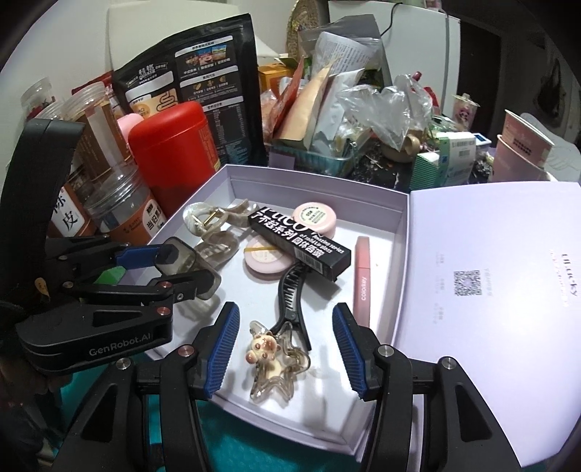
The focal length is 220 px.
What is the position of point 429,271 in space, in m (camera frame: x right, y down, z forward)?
(0.096, 0.016, 0.127)

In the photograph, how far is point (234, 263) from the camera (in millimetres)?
233

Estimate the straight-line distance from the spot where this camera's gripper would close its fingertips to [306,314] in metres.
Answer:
0.066

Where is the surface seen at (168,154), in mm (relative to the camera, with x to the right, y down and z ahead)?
(-128, -101, 204)

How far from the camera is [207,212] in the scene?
0.210 metres

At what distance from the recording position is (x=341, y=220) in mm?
254

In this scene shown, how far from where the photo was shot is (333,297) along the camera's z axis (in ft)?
0.643

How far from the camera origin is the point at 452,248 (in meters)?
0.126

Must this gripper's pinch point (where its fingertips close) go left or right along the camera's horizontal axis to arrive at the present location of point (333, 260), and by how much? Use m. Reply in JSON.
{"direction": "right", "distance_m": 0.035}

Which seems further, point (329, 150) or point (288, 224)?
point (329, 150)

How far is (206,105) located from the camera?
0.853ft

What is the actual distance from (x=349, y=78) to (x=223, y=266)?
0.311 m

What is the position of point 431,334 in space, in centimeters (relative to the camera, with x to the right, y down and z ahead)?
(8.2, 4.9, 9.9)

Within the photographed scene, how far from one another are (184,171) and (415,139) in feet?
1.143

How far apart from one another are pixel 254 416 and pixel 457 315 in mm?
130

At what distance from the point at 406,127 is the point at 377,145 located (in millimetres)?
153

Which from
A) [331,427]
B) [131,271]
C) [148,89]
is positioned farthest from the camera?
[148,89]

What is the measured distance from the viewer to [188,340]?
18.1cm

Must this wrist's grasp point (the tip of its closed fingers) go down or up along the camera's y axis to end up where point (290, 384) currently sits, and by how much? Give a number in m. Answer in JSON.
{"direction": "down", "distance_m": 0.065}

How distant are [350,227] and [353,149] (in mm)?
122

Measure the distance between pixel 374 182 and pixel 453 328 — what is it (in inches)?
10.97

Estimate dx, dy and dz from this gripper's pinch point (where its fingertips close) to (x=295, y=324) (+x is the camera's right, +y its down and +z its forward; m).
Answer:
(0.006, 0.023, 0.037)

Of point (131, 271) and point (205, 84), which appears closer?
point (131, 271)

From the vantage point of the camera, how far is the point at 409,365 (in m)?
0.064

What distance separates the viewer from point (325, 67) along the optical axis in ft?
0.905

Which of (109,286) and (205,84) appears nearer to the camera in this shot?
(109,286)

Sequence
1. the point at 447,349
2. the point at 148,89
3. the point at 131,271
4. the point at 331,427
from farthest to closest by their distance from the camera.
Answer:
the point at 148,89 → the point at 131,271 → the point at 331,427 → the point at 447,349
